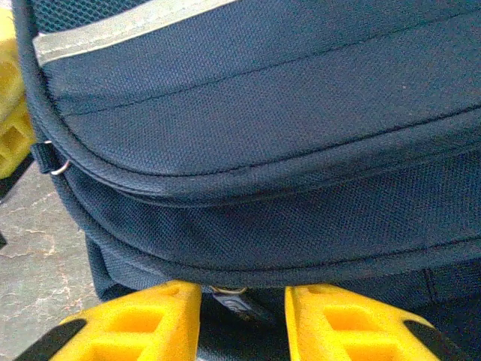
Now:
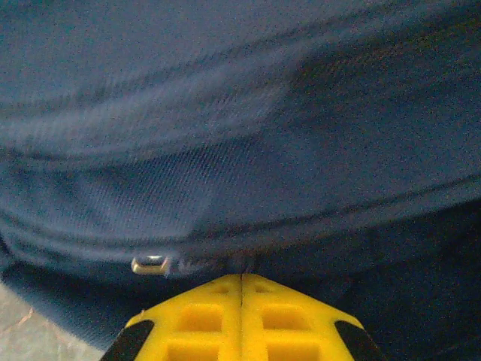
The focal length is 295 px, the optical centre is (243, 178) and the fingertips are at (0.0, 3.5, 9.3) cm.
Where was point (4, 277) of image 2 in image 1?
[103, 296]
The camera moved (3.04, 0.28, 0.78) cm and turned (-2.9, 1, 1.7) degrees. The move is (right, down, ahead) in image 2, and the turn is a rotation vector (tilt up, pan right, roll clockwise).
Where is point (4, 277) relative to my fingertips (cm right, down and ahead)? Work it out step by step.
In image 1: (103, 296)
Lens distortion: small
Corrected for the turn = (103, 296) rotated by (2.9, -1, -1.7) degrees = (103, 284)
Shift in x = 103 − 4 = 99 px
Pixels from centre = 103 − 243 = -140 px
Depth = (focal length × move right − pixels from centre × move ahead) ÷ shift = (295 × 3.04 − (-140) × 0.78) ÷ 99 = (896.8 − (-109.2)) ÷ 99 = 1006 ÷ 99 = 10.2 cm
Right of the camera ≈ -8.4 cm
Down from the camera ≈ 3.5 cm
Offset = (right, down, depth) − fingertips = (-8.4, 3.5, 10.2) − (0.0, 3.5, 9.3) = (-8.4, 0.0, 0.9) cm
Would closing now pinch that exact spot? no
